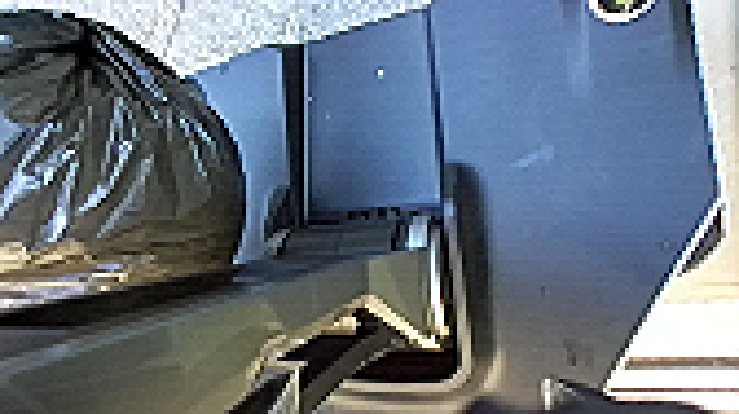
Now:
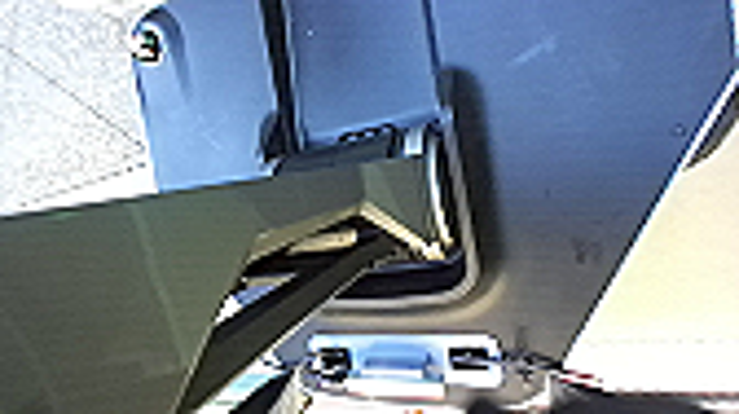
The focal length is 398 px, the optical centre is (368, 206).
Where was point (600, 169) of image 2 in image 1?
[592, 274]
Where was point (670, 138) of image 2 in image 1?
[658, 251]
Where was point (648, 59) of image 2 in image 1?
[638, 178]
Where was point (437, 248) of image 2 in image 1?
[434, 340]
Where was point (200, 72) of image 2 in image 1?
hidden
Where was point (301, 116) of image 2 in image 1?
[310, 190]
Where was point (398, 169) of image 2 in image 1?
[402, 262]
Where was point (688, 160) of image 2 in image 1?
[675, 275]
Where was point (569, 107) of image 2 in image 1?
[564, 213]
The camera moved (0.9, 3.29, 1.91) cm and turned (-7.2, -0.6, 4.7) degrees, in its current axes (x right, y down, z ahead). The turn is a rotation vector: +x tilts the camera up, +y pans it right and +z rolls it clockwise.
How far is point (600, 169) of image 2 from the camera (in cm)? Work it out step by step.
Match in image 1: (592, 274)
Lens distortion: small
Corrected for the turn = (592, 274) rotated by (7.2, 0.6, -4.7) degrees = (598, 205)
Parallax in y = 205 - 169 = 36 px
Pixels from centre = 205 - 206 = -1 px
Depth = (focal length * move down - pixels from centre * move ahead) / parallax = (398 * 3.29 - (-1) * 1.91) / 36 = (1309.42 - (-1.91)) / 36 = 1311.33 / 36 = 36.4 cm
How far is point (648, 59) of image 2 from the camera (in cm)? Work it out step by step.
Match in image 1: (638, 178)
Lens distortion: small
Corrected for the turn = (638, 178) rotated by (7.2, 0.6, -4.7) degrees = (644, 104)
Parallax in y = 104 - 59 = 45 px
Pixels from centre = 104 - 206 = -102 px
Depth = (focal length * move down - pixels from centre * move ahead) / parallax = (398 * 3.29 - (-102) * 1.91) / 45 = (1309.42 - (-194.82)) / 45 = 1504.24 / 45 = 33.4 cm
